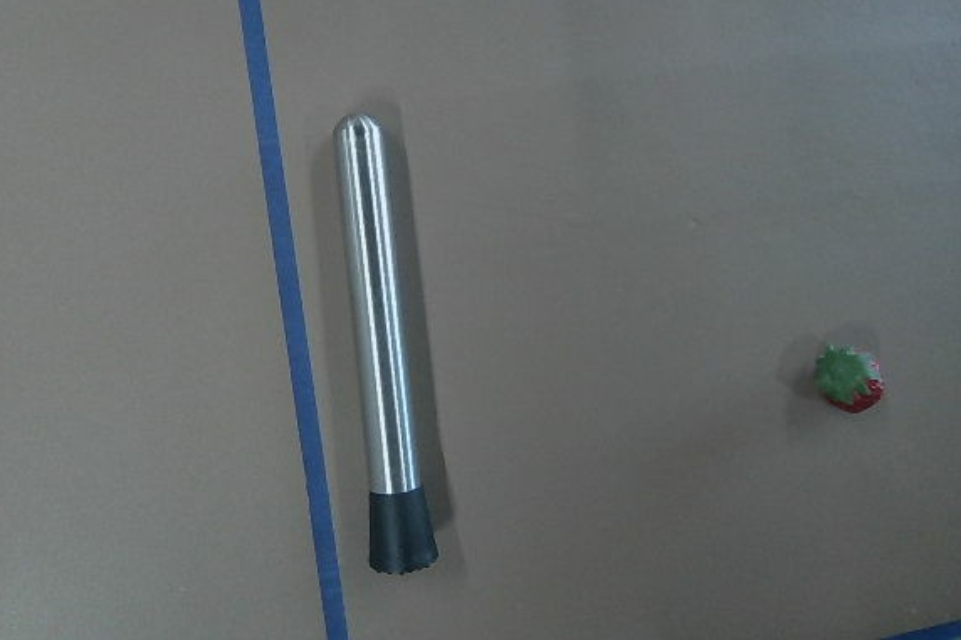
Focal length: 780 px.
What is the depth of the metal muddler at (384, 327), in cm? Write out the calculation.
True size ≈ 20.8 cm
Opposite edges: (367, 117), (405, 572)
Size in pixels = sqrt((405 - 367)^2 + (572 - 117)^2) = 457 px
Depth = focal length * true size / size in pixels = 780 * 20.8 / 457 = 35.5 cm
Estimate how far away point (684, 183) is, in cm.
39.8
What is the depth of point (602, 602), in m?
0.391
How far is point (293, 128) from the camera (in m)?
0.370
